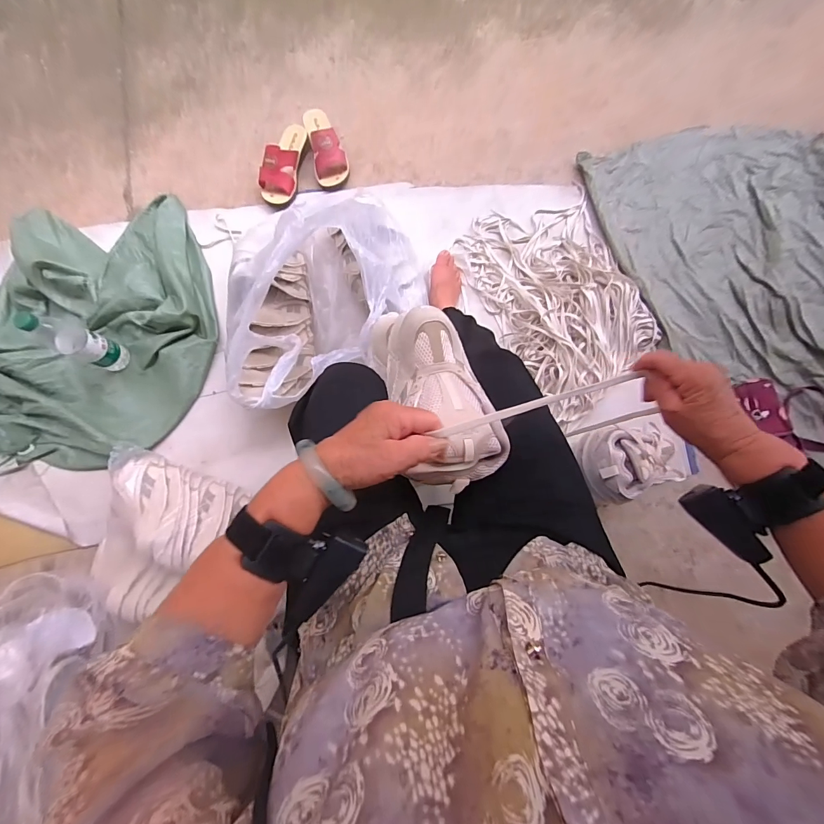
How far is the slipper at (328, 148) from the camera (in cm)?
96.7
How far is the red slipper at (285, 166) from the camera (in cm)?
95.5
